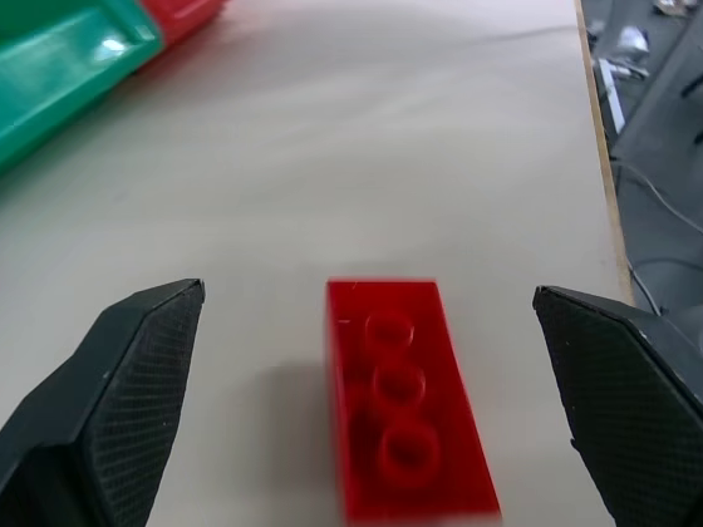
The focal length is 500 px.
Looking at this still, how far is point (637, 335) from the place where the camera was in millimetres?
72

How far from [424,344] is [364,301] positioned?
0.063ft

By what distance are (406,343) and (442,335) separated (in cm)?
1.0

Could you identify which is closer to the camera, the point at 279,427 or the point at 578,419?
the point at 578,419

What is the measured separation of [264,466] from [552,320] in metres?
0.072

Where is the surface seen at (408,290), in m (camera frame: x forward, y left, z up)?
(0.132, -0.015, -0.007)

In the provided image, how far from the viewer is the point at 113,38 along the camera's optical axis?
0.207 meters

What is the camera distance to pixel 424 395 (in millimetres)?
109

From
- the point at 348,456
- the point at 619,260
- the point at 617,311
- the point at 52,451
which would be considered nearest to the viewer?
the point at 52,451

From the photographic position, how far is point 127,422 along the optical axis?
6.4cm

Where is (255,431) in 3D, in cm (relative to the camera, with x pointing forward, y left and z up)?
(12.1, 2.4, -4.1)

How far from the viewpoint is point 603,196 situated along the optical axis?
0.212 metres

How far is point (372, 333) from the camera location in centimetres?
12.0

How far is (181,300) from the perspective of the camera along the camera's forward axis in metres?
0.088

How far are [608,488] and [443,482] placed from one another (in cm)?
3.2

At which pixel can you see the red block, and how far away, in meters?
(407, 413), 0.105 meters

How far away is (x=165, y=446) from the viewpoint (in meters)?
0.078

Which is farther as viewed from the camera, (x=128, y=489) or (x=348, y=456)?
(x=348, y=456)
